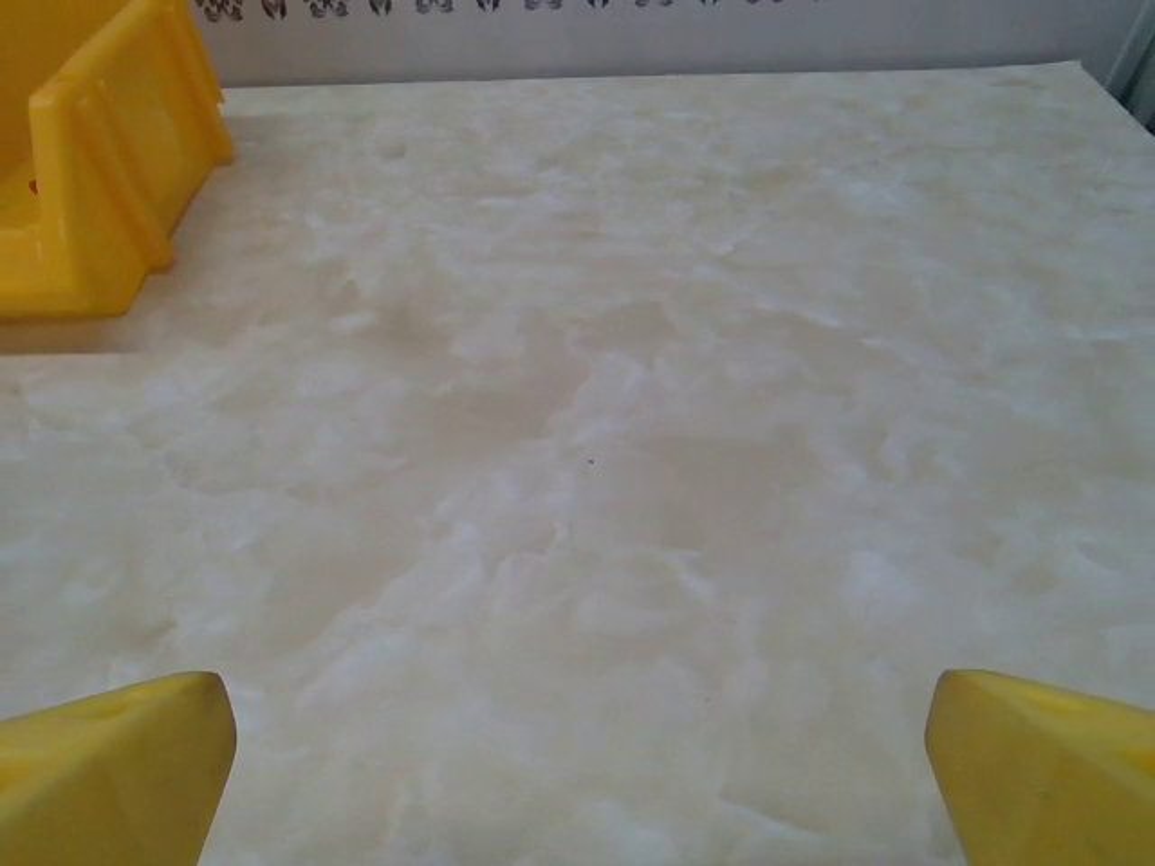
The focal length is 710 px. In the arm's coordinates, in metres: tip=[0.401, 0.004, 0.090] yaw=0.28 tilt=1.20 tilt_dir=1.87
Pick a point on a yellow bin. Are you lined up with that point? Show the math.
Yellow bin: pixel (114, 134)
Where the gripper would land, going straight down: (600, 854)
Offset right in the picture ≈ -0.172 m
Offset up in the picture ≈ 0.224 m
Picture right, in the arm's axes = (cos(yaw), sin(yaw)) = (cos(0.28), sin(0.28)) = (0.961, 0.276)
Picture up, in the arm's axes = (-sin(yaw), cos(yaw)) = (-0.276, 0.961)
Move = offset right * picture right + offset up * picture up = -0.172 * (0.961, 0.276) + 0.224 * (-0.276, 0.961) = (-0.227, 0.168) m
Goal = tip + move = (0.401, 0.004) + (-0.227, 0.168) = (0.174, 0.172) m
Length of the move = sqrt((-0.227)^2 + 0.168^2) = 0.282 m
Lined up (within 0.02 m)? 0.282 >= 0.02, so no
